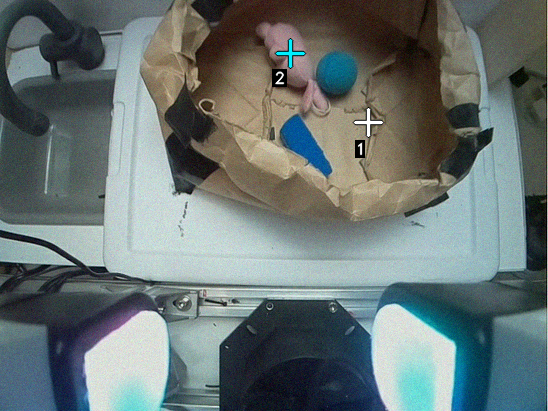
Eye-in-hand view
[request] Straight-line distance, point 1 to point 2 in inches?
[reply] It's about 4.1 inches.
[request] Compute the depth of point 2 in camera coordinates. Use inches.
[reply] Close to 10.7 inches.
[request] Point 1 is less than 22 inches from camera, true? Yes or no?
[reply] yes
